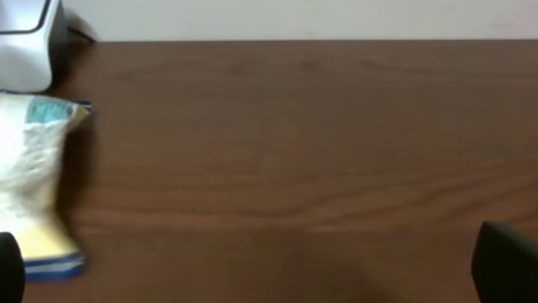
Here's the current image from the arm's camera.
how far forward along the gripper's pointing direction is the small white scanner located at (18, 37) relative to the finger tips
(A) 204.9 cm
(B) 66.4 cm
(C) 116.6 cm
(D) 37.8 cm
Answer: D
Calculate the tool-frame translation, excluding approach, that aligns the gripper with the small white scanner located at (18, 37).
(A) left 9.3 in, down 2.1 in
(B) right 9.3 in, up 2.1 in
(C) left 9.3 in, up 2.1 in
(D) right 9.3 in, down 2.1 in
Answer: A
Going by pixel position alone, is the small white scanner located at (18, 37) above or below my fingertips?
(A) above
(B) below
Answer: A
